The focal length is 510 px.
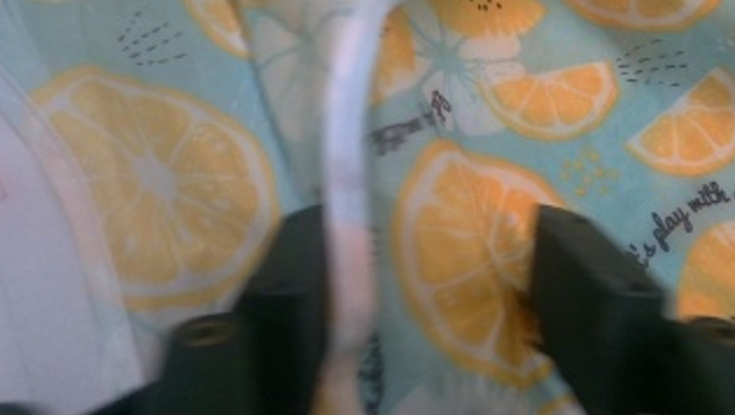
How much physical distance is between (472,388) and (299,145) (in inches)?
2.32

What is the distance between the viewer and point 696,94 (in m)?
0.123

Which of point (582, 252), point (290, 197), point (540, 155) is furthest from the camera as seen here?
point (540, 155)

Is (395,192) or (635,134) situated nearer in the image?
(395,192)

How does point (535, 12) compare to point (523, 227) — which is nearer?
point (523, 227)

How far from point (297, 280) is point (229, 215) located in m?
0.028

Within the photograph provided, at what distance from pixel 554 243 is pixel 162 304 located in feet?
0.221

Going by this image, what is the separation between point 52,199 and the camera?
0.332 ft

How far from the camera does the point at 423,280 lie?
100mm

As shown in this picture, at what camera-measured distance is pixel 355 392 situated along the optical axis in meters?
0.083

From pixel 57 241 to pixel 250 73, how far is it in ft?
0.174

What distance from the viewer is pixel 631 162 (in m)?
0.117

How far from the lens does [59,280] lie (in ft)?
0.371

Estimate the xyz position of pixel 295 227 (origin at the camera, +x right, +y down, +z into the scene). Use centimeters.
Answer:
(-1.2, 0.3, 8.8)

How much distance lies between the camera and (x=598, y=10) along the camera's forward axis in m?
0.132

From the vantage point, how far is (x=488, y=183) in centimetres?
11.4

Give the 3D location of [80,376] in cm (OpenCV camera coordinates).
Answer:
(-5.1, 3.0, 9.0)
